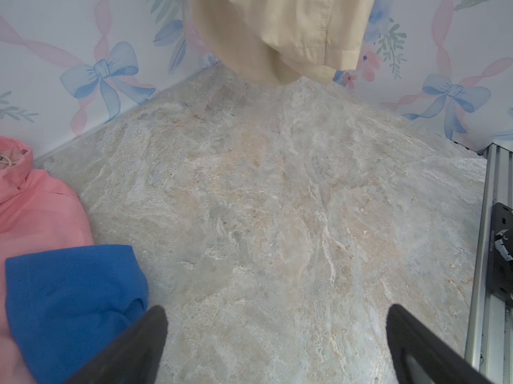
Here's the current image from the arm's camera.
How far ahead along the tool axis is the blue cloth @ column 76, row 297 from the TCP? About 4.3 inches along the axis.
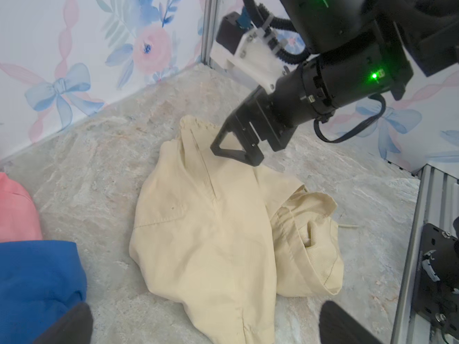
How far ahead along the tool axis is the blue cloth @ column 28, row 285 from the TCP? About 5.8 inches along the axis.
